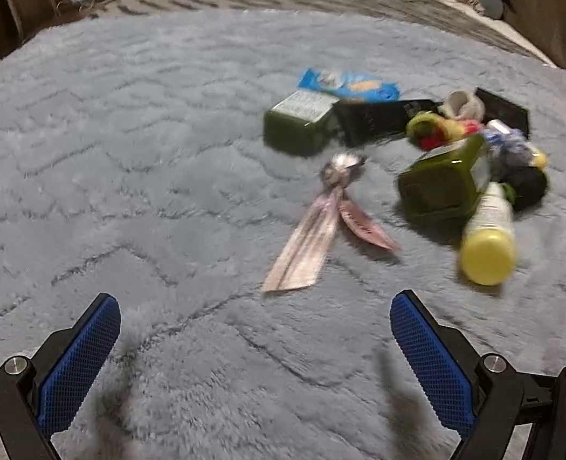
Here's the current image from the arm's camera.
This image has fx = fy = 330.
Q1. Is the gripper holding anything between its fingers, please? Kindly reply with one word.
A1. No

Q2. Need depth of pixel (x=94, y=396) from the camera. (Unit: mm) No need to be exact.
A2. 108

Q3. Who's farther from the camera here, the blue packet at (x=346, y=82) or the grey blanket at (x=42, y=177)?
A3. blue packet

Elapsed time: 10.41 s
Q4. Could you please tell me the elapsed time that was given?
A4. The elapsed time given is 10.41 s.

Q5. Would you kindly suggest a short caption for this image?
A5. A two-fingered gripper hovers over assorted small items on grey fabric.

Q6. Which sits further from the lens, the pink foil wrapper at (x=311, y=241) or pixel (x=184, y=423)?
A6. pink foil wrapper at (x=311, y=241)

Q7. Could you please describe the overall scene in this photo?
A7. A robot's gripper, with two blue-padded fingers, is held over a grey, quilted-looking fabric surface. A shiny pink item with ribbon-like tails lies by itself near the middle, and a cluster of small mixed items sits towards the upper right.

